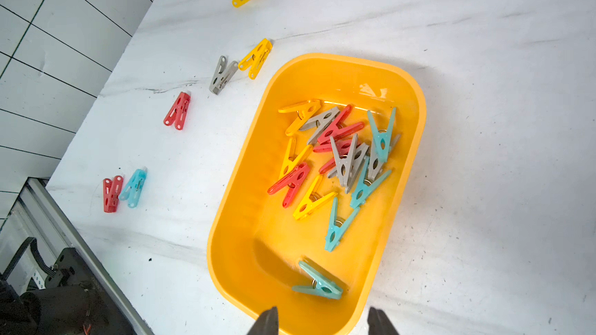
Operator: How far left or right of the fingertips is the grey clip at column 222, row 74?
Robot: 15.8 centimetres to the left
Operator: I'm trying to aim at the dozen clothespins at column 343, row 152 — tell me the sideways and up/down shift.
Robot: 2.0 centimetres to the right; 0.6 centimetres up
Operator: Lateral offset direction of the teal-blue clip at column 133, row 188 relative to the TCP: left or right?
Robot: Left
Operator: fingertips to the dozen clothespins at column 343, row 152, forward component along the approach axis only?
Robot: 19.2 centimetres
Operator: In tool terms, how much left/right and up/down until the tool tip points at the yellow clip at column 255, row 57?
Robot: 10.4 centimetres to the left; 9.9 centimetres up
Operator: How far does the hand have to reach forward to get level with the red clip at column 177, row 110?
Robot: 31.3 centimetres
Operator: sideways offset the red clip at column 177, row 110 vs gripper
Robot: 23.2 centimetres to the left
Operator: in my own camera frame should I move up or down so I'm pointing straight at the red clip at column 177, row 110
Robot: Up
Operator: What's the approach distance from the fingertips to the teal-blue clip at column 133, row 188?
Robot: 26.0 centimetres
